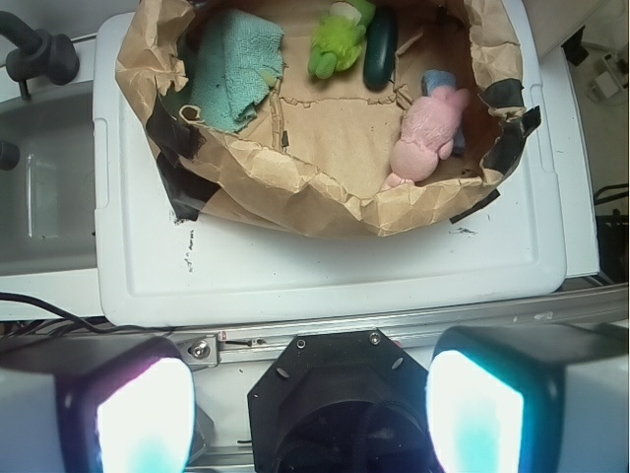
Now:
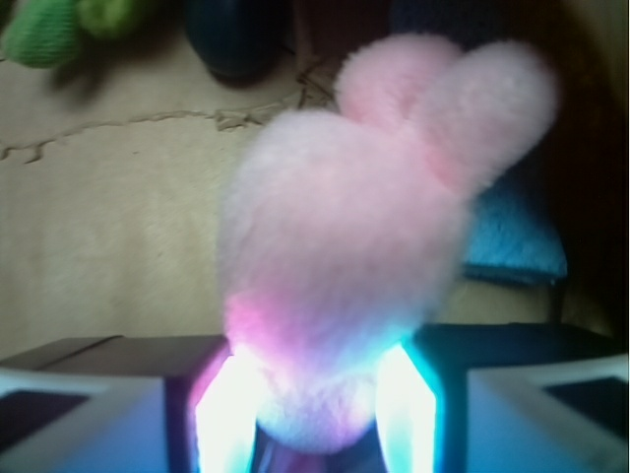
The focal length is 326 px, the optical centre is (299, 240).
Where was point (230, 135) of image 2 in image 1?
[371, 106]
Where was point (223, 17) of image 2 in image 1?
[377, 72]
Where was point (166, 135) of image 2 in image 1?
[351, 104]
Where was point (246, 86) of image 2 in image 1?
[377, 91]
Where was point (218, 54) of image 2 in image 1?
[372, 82]
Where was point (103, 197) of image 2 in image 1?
[331, 121]
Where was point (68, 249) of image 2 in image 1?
[319, 136]
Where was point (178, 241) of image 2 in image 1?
[354, 137]
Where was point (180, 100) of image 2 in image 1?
[356, 93]
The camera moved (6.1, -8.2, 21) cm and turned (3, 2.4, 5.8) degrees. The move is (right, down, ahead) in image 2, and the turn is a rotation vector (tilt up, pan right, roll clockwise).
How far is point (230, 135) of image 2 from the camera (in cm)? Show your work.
Match in image 1: (371, 106)
Lens distortion: small
Without the rotation = (371, 106) rotated by (-3, -2.4, -5.8) degrees = (343, 121)
Shift in x = 343 - 230 = 113 px
Pixels from centre = 343 - 299 = 44 px
Depth = (focal length * move right - pixels from centre * move ahead) / shift = (326 * 6.1 - 44 * 21) / 113 = (1988.6 - 924) / 113 = 1064.6 / 113 = 9.4 cm
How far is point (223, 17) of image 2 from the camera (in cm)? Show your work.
Match in image 1: (377, 72)
Lens distortion: too large to triangulate
Estimated depth ~ 7.8 cm
